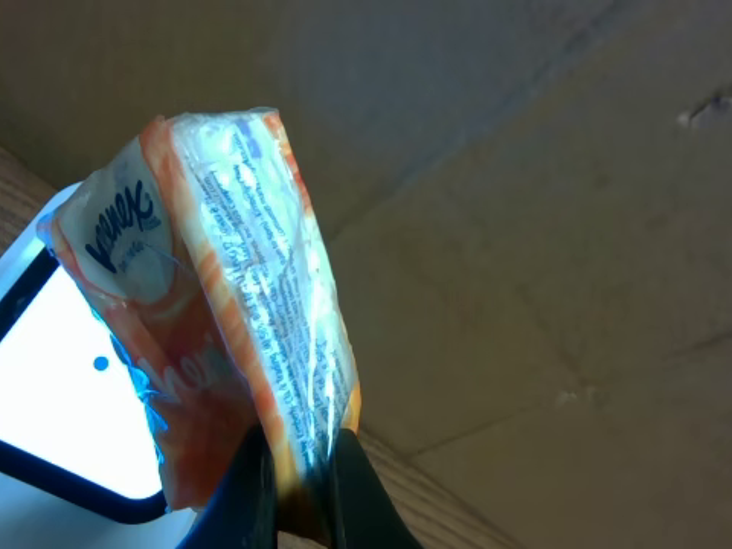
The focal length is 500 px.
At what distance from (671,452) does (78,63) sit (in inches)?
14.08

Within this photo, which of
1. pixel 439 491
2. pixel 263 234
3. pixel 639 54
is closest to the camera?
pixel 263 234

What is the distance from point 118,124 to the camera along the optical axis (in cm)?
21.5

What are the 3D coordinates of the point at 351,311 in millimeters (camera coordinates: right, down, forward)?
(-8, 20, 262)

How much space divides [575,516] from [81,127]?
0.372m

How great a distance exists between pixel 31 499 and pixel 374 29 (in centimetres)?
18.3

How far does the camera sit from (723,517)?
0.311m

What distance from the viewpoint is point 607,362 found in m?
0.255

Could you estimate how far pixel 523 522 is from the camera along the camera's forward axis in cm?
35.3

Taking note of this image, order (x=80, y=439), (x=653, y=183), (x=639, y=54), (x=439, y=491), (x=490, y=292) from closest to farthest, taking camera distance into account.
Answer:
(x=80, y=439) < (x=639, y=54) < (x=653, y=183) < (x=490, y=292) < (x=439, y=491)

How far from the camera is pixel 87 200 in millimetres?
87

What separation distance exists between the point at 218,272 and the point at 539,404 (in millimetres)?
248

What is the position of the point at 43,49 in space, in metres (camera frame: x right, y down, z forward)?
(-0.142, -0.099, 0.202)

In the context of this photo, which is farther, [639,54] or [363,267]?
[363,267]

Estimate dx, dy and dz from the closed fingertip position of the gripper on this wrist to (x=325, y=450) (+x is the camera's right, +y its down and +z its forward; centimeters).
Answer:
(0.3, -0.5, -1.1)

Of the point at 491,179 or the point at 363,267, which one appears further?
the point at 363,267

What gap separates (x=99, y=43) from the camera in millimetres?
199

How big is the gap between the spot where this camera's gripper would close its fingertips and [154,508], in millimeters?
74

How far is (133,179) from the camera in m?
0.079

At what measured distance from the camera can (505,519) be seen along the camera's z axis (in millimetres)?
353

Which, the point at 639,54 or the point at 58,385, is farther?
the point at 639,54

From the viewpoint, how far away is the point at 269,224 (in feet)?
0.273

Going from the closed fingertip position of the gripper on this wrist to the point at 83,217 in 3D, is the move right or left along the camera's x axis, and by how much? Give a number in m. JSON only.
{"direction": "left", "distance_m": 0.044}

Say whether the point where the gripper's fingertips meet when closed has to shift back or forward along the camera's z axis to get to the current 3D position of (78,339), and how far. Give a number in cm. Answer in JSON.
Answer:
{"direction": "forward", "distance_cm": 4.3}

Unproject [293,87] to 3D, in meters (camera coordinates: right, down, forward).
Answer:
(-0.030, -0.076, 0.199)

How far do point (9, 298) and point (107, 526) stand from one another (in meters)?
0.069

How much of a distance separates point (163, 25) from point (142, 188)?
0.491 ft
